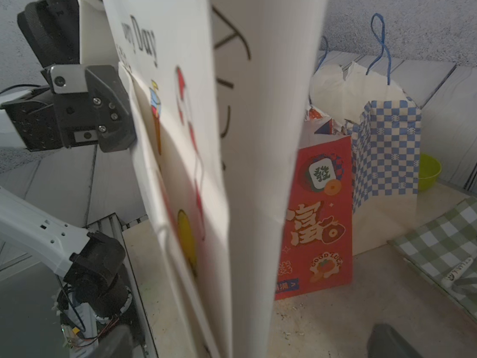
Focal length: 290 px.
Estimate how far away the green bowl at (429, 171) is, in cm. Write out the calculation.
Real size: about 7.8 cm
Edges: (428, 189), (431, 156)
Size in the image = sqrt((431 - 428)^2 + (189 - 156)^2) = 33 px
Distance from the camera = focal length * real size / size in the image = 290 * 7.8 / 33 = 68.5 cm
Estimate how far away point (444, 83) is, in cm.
63.0
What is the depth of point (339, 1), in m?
0.775
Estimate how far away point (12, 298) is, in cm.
59.6
